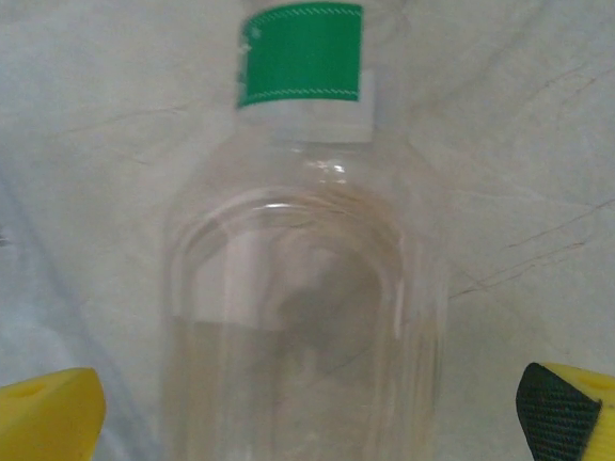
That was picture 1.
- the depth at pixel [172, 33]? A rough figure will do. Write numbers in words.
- fourteen centimetres
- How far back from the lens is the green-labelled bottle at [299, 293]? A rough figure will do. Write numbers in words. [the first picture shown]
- thirteen centimetres
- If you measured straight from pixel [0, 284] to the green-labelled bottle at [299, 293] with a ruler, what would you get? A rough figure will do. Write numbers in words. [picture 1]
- eleven centimetres
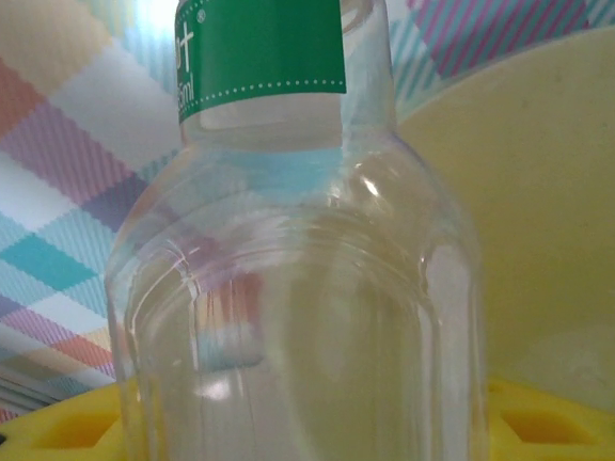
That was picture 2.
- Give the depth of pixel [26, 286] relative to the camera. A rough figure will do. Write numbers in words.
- fifty-four centimetres
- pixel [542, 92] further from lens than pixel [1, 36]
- no
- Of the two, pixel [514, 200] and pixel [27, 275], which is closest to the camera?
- pixel [514, 200]
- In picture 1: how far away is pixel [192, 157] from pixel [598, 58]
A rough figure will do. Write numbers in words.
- twelve centimetres
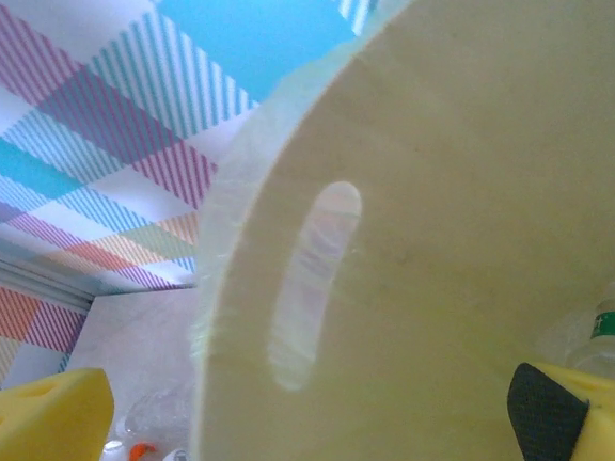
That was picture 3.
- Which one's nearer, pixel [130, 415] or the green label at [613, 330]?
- the green label at [613, 330]
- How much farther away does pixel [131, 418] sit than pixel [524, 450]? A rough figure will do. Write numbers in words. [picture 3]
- forty-five centimetres
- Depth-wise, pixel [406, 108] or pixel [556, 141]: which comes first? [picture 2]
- pixel [556, 141]
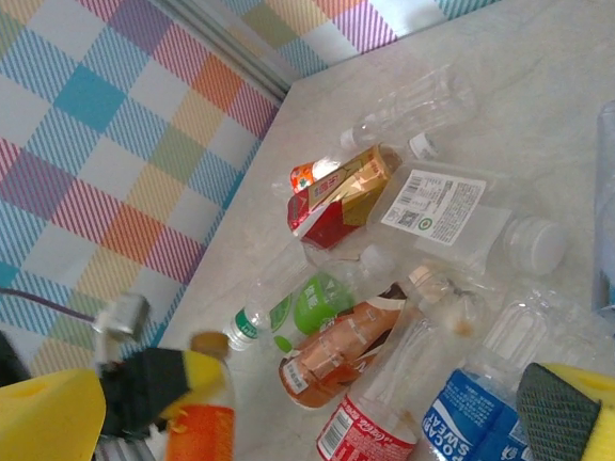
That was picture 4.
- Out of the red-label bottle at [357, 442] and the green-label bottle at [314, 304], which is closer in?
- the red-label bottle
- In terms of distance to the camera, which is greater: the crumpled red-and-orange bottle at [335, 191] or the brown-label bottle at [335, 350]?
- the crumpled red-and-orange bottle
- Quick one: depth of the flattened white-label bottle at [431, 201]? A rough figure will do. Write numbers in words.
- thirty-six centimetres
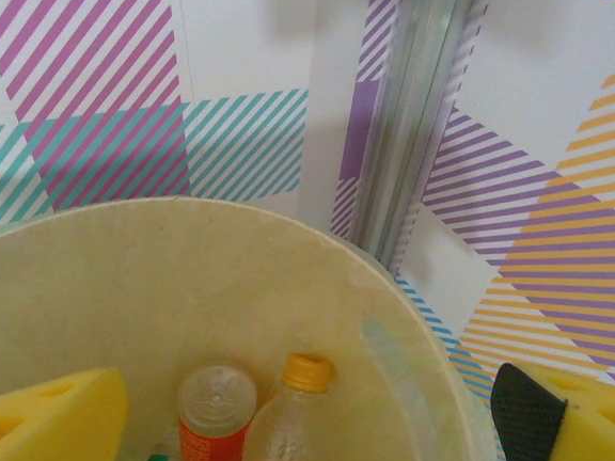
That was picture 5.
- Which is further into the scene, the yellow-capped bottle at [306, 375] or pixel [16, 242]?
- the yellow-capped bottle at [306, 375]
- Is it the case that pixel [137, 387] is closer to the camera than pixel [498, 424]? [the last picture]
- no
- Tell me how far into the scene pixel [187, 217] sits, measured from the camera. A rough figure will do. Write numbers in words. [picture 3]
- forty-seven centimetres
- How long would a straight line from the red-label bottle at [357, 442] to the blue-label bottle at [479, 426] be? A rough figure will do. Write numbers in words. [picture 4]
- nine centimetres
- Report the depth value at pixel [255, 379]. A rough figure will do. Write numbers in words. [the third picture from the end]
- fourteen centimetres
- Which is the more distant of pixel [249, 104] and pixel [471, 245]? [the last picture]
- pixel [471, 245]
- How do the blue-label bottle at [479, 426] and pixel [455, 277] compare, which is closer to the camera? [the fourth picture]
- the blue-label bottle at [479, 426]
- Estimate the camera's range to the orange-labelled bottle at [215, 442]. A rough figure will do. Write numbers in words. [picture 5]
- twenty-nine centimetres
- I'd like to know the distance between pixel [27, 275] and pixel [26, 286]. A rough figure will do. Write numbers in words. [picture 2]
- three centimetres
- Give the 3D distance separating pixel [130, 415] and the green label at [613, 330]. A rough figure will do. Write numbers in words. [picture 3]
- fifty-four centimetres
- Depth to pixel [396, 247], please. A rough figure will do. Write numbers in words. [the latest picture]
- forty-one centimetres
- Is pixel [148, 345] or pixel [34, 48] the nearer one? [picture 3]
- pixel [34, 48]
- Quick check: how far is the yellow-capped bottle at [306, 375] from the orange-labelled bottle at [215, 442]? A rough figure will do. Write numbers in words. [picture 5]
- nine centimetres
